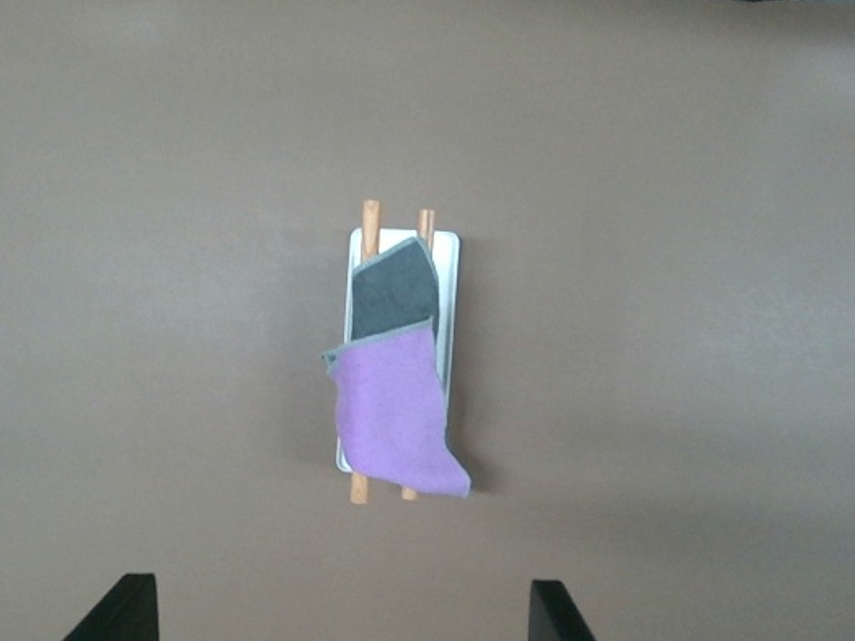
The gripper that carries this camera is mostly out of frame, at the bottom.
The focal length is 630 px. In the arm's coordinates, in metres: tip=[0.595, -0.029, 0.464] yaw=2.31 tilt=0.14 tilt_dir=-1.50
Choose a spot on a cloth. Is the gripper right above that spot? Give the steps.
Cloth: pixel (389, 389)
Where the gripper would land: (422, 449)
Gap right in the picture ≈ -0.024 m
Gap up in the picture ≈ 0.052 m
Picture right, in the arm's axes = (cos(yaw), sin(yaw)) = (cos(2.31), sin(2.31)) = (-0.674, 0.739)
Picture up, in the arm's axes = (-sin(yaw), cos(yaw)) = (-0.739, -0.674)
Move = gap right × picture right + gap up × picture up = -0.024 × (-0.674, 0.739) + 0.052 × (-0.739, -0.674) = (-0.022, -0.053) m
Goal = tip + move = (0.595, -0.029) + (-0.022, -0.053) = (0.573, -0.082) m
Length of the move = √((-0.022)² + (-0.053)²) = 0.057 m
Lined up (within 0.02 m)? 0.057 ≥ 0.02, so no
